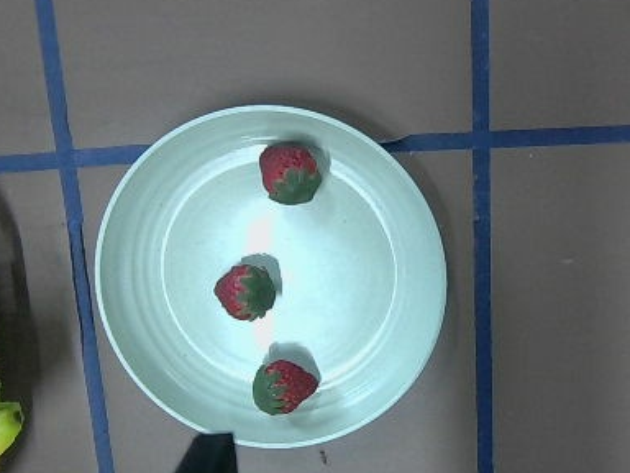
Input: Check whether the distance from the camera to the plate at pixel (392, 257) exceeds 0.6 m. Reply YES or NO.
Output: NO
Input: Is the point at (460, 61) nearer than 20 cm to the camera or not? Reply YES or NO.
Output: NO
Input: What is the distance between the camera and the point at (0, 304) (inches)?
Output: Maybe 19.1 in.
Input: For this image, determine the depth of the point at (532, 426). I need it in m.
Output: Depth: 0.462 m.
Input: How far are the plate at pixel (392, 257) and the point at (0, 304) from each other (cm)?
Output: It's about 23.7 cm.
